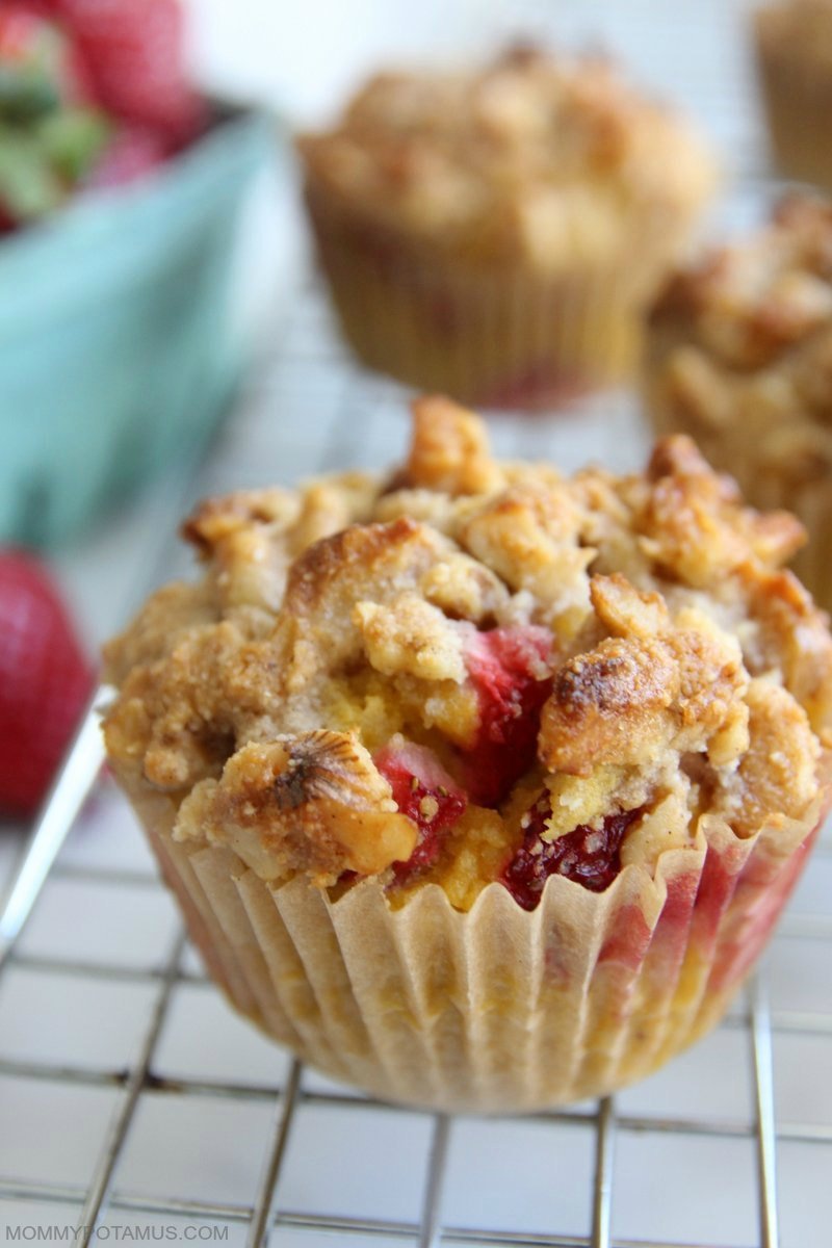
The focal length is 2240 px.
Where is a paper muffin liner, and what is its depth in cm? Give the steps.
Pixel: (487, 313)
Endpoints: (333, 294), (640, 332)
Size in the image = sqrt((640 - 333)^2 + (332 - 294)^2) = 309 px
Real size: about 5.3 cm
Depth = focal length * real size / size in the image = 2240 * 5.3 / 309 = 38.4 cm
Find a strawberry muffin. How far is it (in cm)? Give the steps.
Pixel: (500, 225)
Endpoints: (320, 258), (713, 180)
Size in the image = sqrt((713 - 320)^2 + (258 - 180)^2) = 401 px
Real size: about 6.7 cm
Depth = focal length * real size / size in the image = 2240 * 6.7 / 401 = 37.4 cm
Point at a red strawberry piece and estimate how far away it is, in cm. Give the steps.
Pixel: (505, 706)
Endpoints: (492, 805), (518, 626)
Size in the image = sqrt((518 - 492)^2 + (805 - 626)^2) = 181 px
Real size: about 2.0 cm
Depth = focal length * real size / size in the image = 2240 * 2.0 / 181 = 24.8 cm
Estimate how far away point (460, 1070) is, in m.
0.27
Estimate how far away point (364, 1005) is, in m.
0.26
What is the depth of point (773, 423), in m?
0.32
